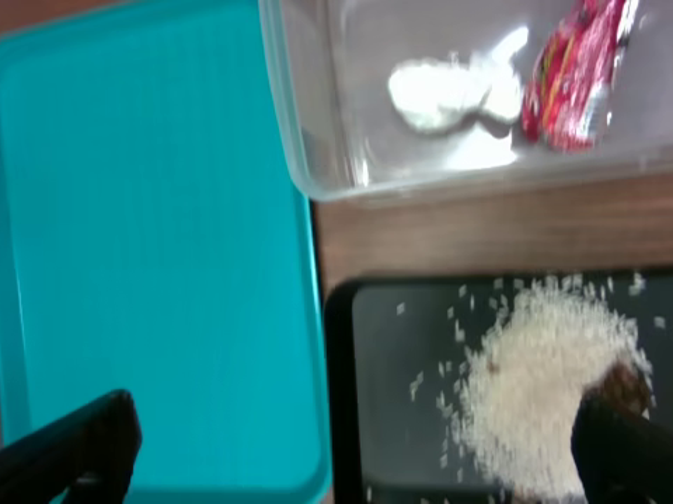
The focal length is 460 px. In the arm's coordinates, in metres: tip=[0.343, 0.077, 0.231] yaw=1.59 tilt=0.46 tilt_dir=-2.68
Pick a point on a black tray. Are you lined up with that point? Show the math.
Black tray: at (387, 345)
Going straight down, the gripper lands at: (424, 293)
Gap right in the picture ≈ -0.027 m
Gap up in the picture ≈ -0.038 m
Picture right, in the arm's axes = (cos(yaw), sin(yaw)) = (cos(1.59), sin(1.59)) = (-0.019, 1.000)
Picture up, in the arm's axes = (-sin(yaw), cos(yaw)) = (-1.000, -0.019)
Move = gap right × picture right + gap up × picture up = -0.027 × (-0.019, 1.000) + (-0.038) × (-1.000, -0.019) = (0.039, -0.026) m
Goal = tip + move = (0.343, 0.077) + (0.039, -0.026) = (0.382, 0.051) m
Length of the move = √(0.039² + (-0.026)²) = 0.047 m
Lined up (within 0.02 m)? 0.047 ≥ 0.02, so no
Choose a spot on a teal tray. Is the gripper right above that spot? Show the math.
Teal tray: at (147, 210)
Going straight down, the gripper lands at: (424, 293)
Gap right in the picture ≈ -0.229 m
Gap up in the picture ≈ 0.062 m
Picture right, in the arm's axes = (cos(yaw), sin(yaw)) = (cos(1.59), sin(1.59)) = (-0.019, 1.000)
Picture up, in the arm's axes = (-sin(yaw), cos(yaw)) = (-1.000, -0.019)
Move = gap right × picture right + gap up × picture up = -0.229 × (-0.019, 1.000) + 0.062 × (-1.000, -0.019) = (-0.058, -0.230) m
Goal = tip + move = (0.343, 0.077) + (-0.058, -0.230) = (0.285, -0.153) m
Length of the move = √((-0.058)² + (-0.230)²) = 0.237 m
Lined up (within 0.02 m)? 0.237 ≥ 0.02, so no
